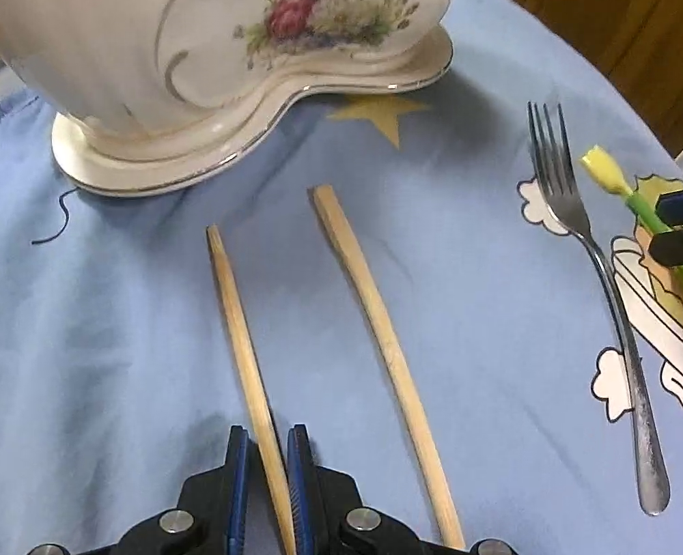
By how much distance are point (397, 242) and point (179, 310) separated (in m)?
0.08

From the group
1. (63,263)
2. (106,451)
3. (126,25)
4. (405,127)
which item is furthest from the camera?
(405,127)

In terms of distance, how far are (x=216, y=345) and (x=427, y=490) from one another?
8.1 centimetres

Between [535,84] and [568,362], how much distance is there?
0.16m

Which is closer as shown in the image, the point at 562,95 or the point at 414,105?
the point at 414,105

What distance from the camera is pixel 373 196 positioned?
0.521 feet

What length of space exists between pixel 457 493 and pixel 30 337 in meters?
0.15

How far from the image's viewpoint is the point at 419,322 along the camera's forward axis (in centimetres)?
13.9

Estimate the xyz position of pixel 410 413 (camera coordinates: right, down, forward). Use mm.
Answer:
(22, 41, 125)

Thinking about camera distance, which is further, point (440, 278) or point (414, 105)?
point (414, 105)

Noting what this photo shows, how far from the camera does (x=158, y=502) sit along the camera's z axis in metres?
0.10

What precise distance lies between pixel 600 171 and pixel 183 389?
0.694ft

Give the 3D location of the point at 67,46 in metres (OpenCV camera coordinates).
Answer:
(-0.062, -0.061, 0.076)

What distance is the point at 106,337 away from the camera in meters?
0.12

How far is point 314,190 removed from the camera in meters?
0.16

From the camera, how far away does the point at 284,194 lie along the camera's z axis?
0.15m

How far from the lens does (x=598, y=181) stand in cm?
18.0

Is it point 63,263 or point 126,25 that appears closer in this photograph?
point 126,25

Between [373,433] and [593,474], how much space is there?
8.9 centimetres

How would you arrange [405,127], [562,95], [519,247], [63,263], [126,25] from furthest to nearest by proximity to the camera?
1. [562,95]
2. [405,127]
3. [519,247]
4. [63,263]
5. [126,25]

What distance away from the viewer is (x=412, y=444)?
0.12 metres

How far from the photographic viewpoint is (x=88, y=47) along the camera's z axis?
0.08 meters

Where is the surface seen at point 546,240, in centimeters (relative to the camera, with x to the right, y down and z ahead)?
(8.6, -1.8, 16.1)
